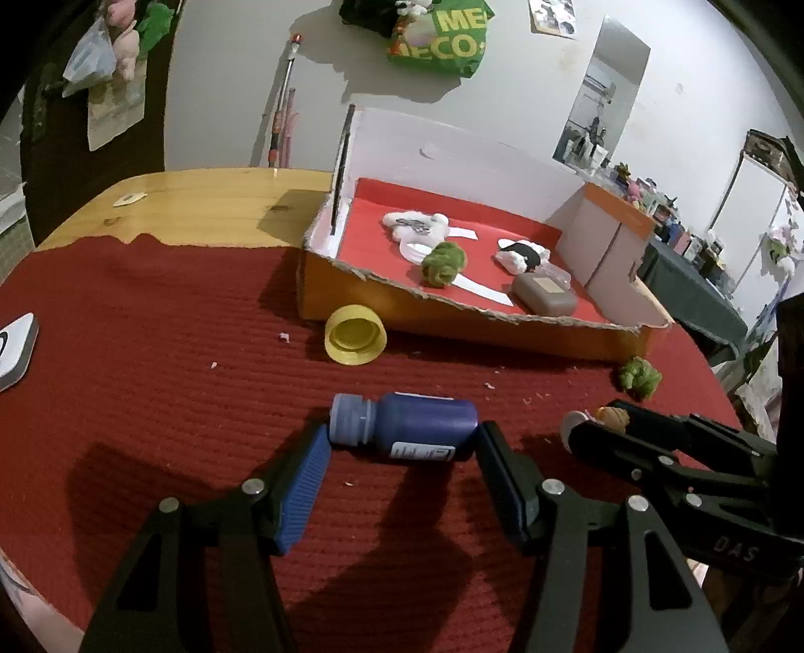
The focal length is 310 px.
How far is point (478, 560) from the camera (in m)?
0.10
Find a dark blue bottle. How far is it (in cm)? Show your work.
Pixel: (411, 427)
Edges: (330, 418), (473, 433)
Apparent span = √((473 - 330)² + (433 - 418)²) = 144 px
True span ≈ 5.5 cm
Depth = focal length · true span / apparent span = 310 · 5.5 / 144 = 11.8 cm
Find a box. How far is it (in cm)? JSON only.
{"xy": [397, 161], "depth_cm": 27.9}
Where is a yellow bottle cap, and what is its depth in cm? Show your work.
Pixel: (356, 338)
Edges: (324, 335), (386, 335)
Apparent span = 386 - 324 = 62 px
True span ≈ 3.0 cm
Depth = focal length · true span / apparent span = 310 · 3.0 / 62 = 15.0 cm
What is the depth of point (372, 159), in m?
0.27
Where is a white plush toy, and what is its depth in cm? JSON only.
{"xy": [417, 227], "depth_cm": 25.5}
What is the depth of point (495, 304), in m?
0.22
